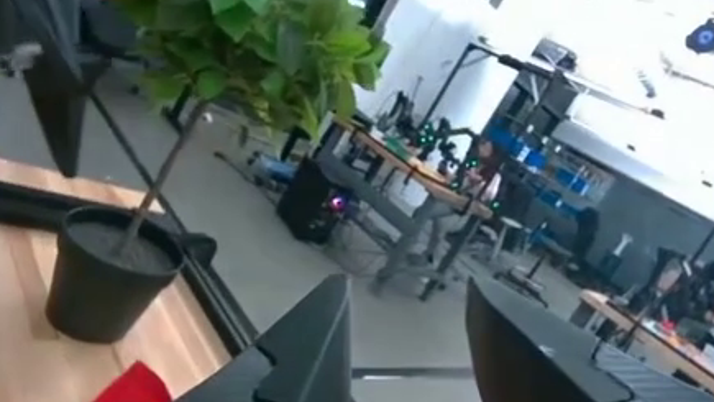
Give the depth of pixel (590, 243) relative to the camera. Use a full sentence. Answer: The distance from the camera to pixel (590, 243) is 4.69 m.
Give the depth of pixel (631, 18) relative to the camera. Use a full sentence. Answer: The distance from the camera to pixel (631, 18) is 4.67 m.
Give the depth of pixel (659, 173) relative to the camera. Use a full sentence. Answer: The distance from the camera to pixel (659, 173) is 4.53 m.
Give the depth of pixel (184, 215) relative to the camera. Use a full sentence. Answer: The distance from the camera to pixel (184, 215) is 3.24 m.
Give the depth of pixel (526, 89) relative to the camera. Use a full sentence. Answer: The distance from the camera to pixel (526, 89) is 5.01 m.
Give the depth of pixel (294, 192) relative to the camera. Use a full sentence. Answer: The distance from the camera to pixel (294, 192) is 4.16 m.
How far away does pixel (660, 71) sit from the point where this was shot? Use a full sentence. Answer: The camera sees pixel (660, 71) at a depth of 4.56 m.
